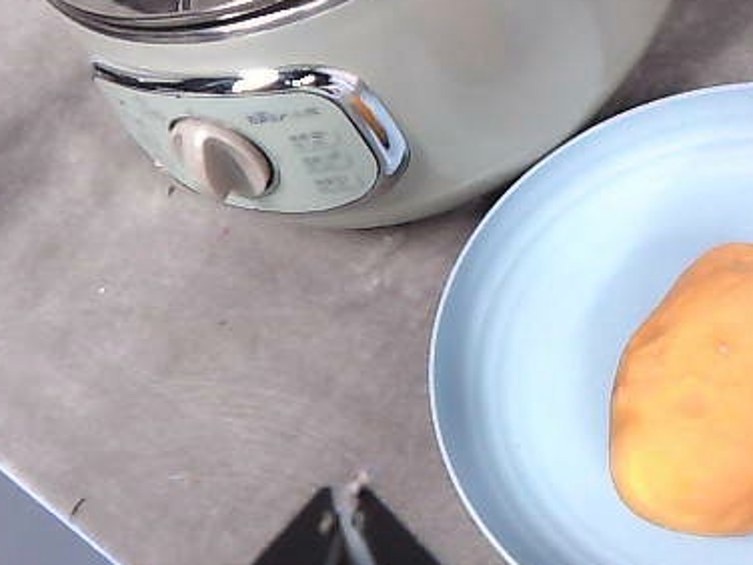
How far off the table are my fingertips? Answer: approx. 7.4 inches
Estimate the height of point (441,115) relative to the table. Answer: approx. 2.9 inches
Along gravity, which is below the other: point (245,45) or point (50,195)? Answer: point (50,195)
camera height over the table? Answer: approx. 12.2 inches
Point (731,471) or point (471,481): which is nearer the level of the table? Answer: point (471,481)
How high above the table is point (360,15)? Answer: approx. 4.8 inches
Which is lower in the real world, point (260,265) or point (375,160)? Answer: point (260,265)
